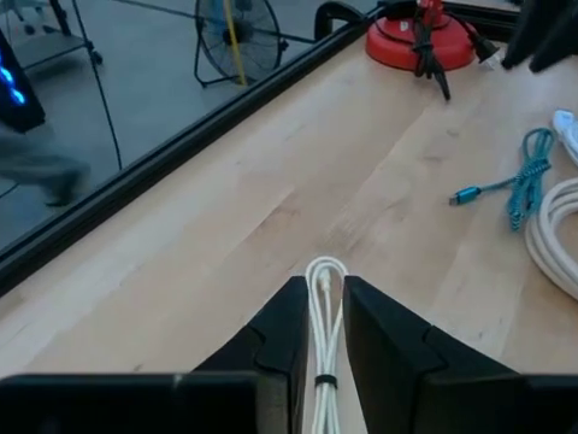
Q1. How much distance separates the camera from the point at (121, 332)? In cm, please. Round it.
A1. About 25 centimetres from the camera.

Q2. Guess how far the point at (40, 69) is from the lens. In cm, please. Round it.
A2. About 263 centimetres.

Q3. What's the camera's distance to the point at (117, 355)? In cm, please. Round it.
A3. 24 centimetres.

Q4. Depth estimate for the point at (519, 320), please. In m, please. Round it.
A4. Around 0.25 metres.

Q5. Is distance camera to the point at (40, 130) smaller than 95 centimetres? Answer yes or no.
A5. No.

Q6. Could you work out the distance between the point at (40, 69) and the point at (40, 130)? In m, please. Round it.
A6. Looks like 0.85 metres.

